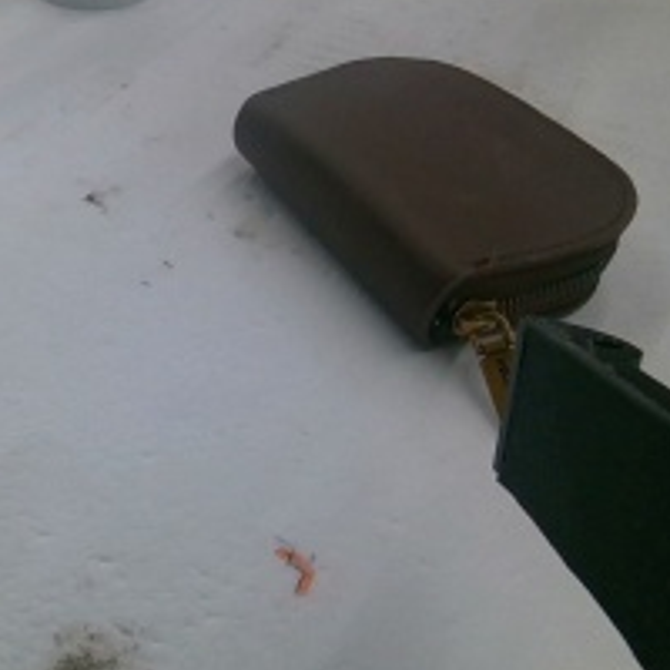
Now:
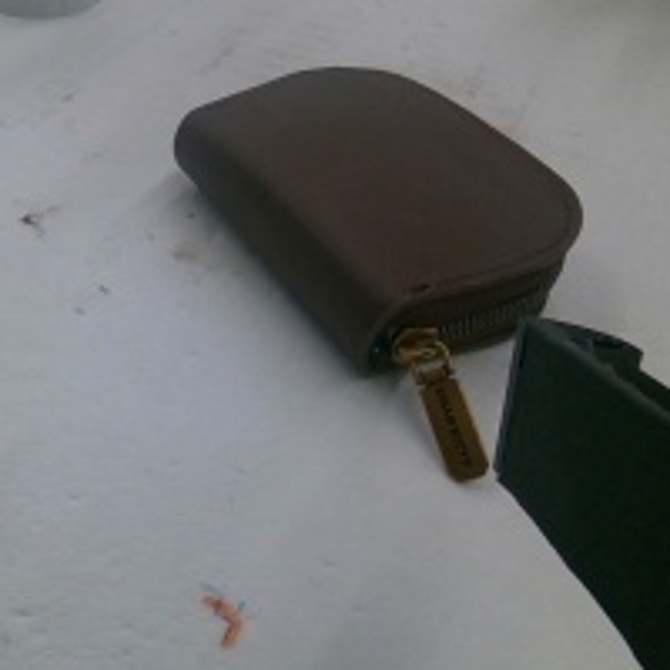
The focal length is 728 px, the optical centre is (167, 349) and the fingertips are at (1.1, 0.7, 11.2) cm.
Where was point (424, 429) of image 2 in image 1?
[483, 398]
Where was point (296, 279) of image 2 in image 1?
[356, 255]
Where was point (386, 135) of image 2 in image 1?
[443, 120]
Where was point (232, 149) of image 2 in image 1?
[293, 132]
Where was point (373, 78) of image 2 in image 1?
[426, 68]
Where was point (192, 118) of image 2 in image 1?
[252, 103]
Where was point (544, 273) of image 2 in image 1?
[603, 250]
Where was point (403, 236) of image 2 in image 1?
[463, 214]
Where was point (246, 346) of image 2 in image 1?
[306, 319]
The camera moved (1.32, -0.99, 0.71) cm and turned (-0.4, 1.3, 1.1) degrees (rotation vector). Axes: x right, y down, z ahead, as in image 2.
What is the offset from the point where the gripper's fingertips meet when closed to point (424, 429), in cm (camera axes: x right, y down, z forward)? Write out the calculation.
Same point in image 1: (483, 398)
Lens distortion: small
Without the rotation = (483, 398) rotated by (0.4, -1.3, -1.1) degrees = (464, 387)
Disparity in y = 387 - 429 = -42 px
Pixels from centre = 387 - 349 = 38 px
Depth = (focal length × move down - pixels from centre × move ahead) / disparity = (728 × (-0.99) - 38 × 0.71) / (-42) = (-720.72 - 26.98) / (-42) = -747.7 / (-42) = 17.8 cm
Right of the camera = (x - centre x) × depth / focal length = (424 - 167) × 17.8 / 728 = 6.3 cm
Down from the camera = (y - centre y) × depth / focal length = (429 - 349) × 17.8 / 728 = 2.0 cm
From the fingertips = (right, down, depth) - fingertips = (6.3, 2.0, 17.8) - (1.1, 0.7, 11.2) = (5.2, 1.3, 6.6) cm
Would the fingertips close on that exact spot? no
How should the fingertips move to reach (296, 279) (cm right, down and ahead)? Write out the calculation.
Same point in image 1: (356, 255)
Lens distortion: small
Without the rotation = (356, 255) rotated by (0.4, -1.3, -1.1) degrees = (337, 247)
Disparity in x = 337 - 296 = 41 px
Pixels from centre = 337 - 167 = 170 px
Depth = (focal length × move right - pixels from centre × move ahead) / disparity = (728 × 1.32 - 170 × 0.71) / 41 = (960.96 - 120.7) / 41 = 840.26 / 41 = 20.5 cm
Right of the camera = (x - centre x) × depth / focal length = (296 - 167) × 20.5 / 728 = 3.6 cm
Down from the camera = (y - centre y) × depth / focal length = (279 - 349) × 20.5 / 728 = -2.0 cm
From the fingertips = (right, down, depth) - fingertips = (3.6, -2.0, 20.5) - (1.1, 0.7, 11.2) = (2.5, -2.7, 9.3) cm
Would the fingertips close on that exact spot? no
